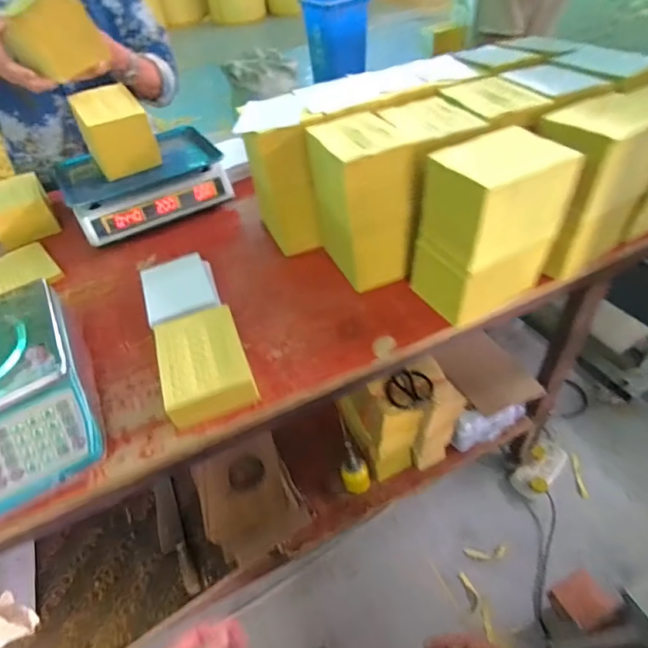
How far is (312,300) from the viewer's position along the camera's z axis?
74.7 cm

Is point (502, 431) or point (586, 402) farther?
point (586, 402)

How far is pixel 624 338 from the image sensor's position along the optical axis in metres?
1.53

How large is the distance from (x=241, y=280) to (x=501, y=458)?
3.328ft

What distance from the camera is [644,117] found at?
0.61 metres

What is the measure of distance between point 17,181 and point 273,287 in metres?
0.68

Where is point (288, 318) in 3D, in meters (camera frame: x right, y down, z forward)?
(-0.059, -0.010, 0.721)

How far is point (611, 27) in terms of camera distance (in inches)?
33.92

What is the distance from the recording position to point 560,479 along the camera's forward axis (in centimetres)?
134.1

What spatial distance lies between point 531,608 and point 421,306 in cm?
97.7

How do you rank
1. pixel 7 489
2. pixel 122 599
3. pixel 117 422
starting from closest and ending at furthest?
pixel 7 489 < pixel 117 422 < pixel 122 599

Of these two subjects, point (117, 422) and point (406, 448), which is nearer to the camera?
point (117, 422)

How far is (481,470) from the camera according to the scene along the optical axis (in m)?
1.34

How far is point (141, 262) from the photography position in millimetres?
857

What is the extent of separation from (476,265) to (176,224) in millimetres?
678

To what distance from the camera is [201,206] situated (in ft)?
3.09

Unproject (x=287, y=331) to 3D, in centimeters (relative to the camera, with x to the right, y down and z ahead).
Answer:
(-5.8, 1.2, 69.9)

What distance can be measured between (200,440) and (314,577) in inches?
33.40

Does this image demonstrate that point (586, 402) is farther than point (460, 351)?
Yes

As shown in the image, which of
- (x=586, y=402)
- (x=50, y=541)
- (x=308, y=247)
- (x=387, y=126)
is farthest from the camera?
(x=586, y=402)

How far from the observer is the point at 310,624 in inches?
46.61

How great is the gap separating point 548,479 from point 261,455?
919 millimetres

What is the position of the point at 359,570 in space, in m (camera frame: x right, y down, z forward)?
(0.099, 0.688, 1.230)
